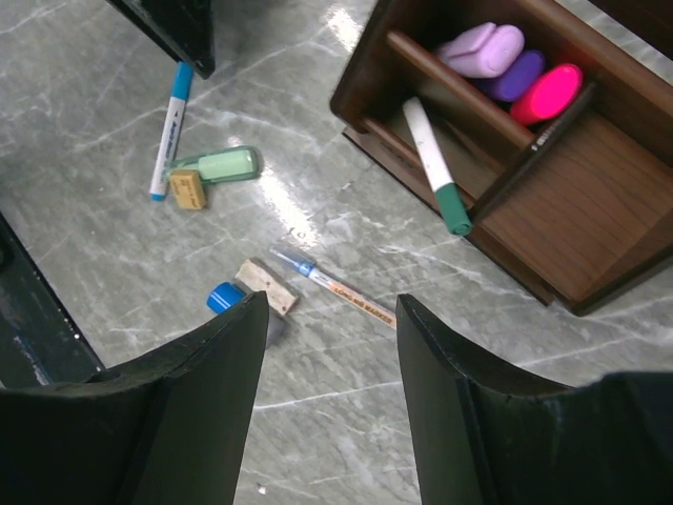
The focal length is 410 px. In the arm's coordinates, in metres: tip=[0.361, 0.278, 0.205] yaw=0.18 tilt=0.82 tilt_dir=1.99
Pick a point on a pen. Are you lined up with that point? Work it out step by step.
Pen: at (171, 126)
Going straight down, the gripper lands at: (399, 254)
Gap right in the picture ~ -0.203 m
Gap up in the picture ~ 0.110 m
Picture right, in the arm's axes = (cos(yaw), sin(yaw)) = (cos(0.18), sin(0.18)) = (0.984, 0.179)
Picture up, in the arm's axes = (-sin(yaw), cos(yaw)) = (-0.179, 0.984)
Move = gap right * picture right + gap up * picture up = -0.203 * (0.984, 0.179) + 0.110 * (-0.179, 0.984) = (-0.219, 0.072) m
Target = tip + move = (0.361, 0.278) + (-0.219, 0.072) = (0.142, 0.350) m
Distance to move = sqrt((-0.219)**2 + 0.072**2) = 0.231 m
Lined up (within 0.02 m)? 0.231 >= 0.02, so no
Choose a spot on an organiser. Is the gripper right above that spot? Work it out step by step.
Organiser: at (578, 226)
Going straight down, the gripper lands at: (399, 254)
Gap right in the picture ~ 0.107 m
Gap up in the picture ~ 0.025 m
Picture right, in the arm's axes = (cos(yaw), sin(yaw)) = (cos(0.18), sin(0.18)) = (0.984, 0.179)
Picture up, in the arm's axes = (-sin(yaw), cos(yaw)) = (-0.179, 0.984)
Move = gap right * picture right + gap up * picture up = 0.107 * (0.984, 0.179) + 0.025 * (-0.179, 0.984) = (0.101, 0.044) m
Target = tip + move = (0.361, 0.278) + (0.101, 0.044) = (0.462, 0.322) m
Distance to move = sqrt(0.101**2 + 0.044**2) = 0.110 m
Lined up (within 0.02 m)? 0.110 >= 0.02, so no
